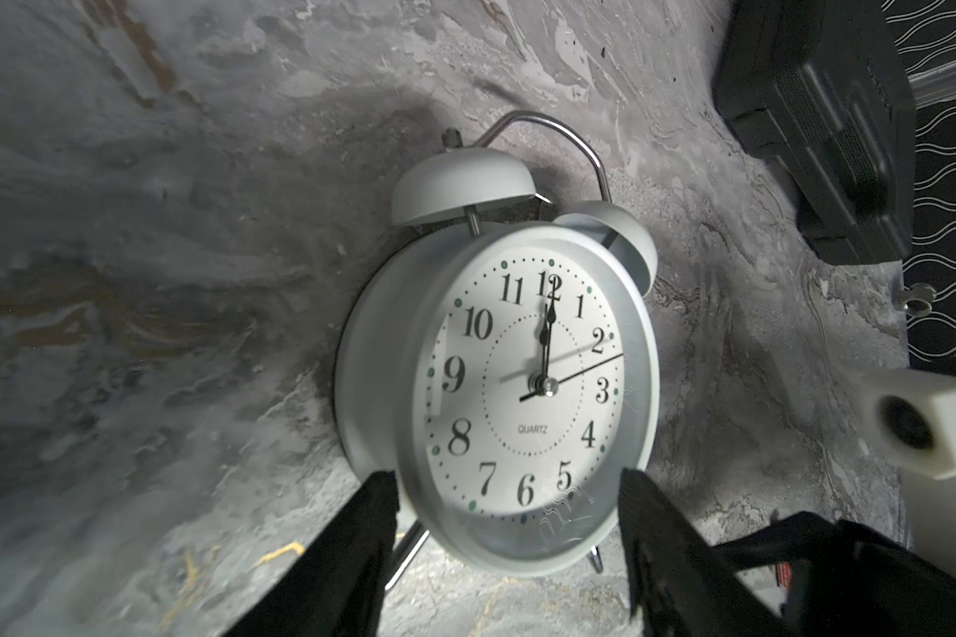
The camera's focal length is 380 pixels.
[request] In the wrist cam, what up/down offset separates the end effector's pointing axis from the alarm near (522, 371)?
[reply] up 1.0 cm
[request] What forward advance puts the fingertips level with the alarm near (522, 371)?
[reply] 3.3 cm
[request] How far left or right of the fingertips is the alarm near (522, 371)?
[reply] right 0.3 cm
